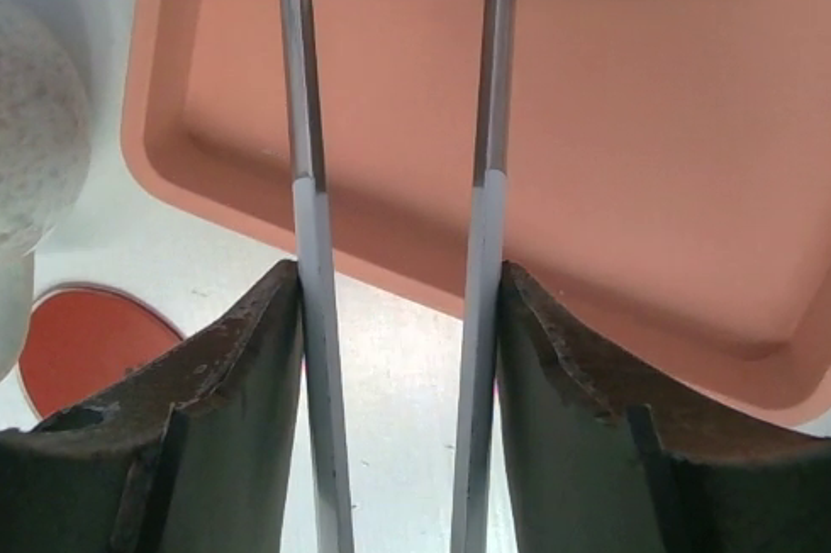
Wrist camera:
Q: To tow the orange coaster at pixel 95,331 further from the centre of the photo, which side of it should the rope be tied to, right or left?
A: left
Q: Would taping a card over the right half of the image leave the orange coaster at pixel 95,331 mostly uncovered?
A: yes
